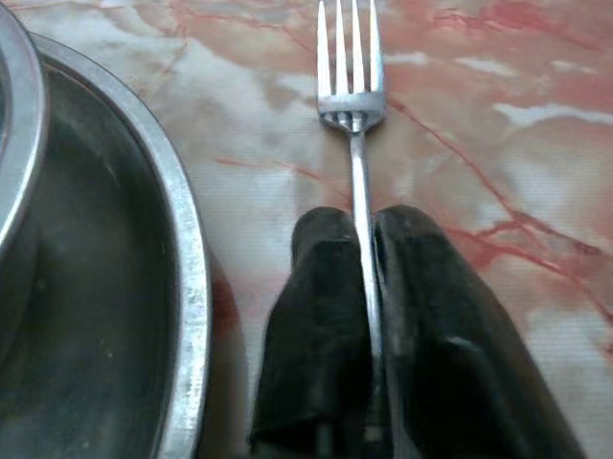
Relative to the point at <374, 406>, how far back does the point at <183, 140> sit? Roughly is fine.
It's 6 cm deeper.
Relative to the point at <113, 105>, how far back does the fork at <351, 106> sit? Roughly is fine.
It's 4 cm deeper.
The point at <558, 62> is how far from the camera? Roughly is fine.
Somewhere near 16 cm.
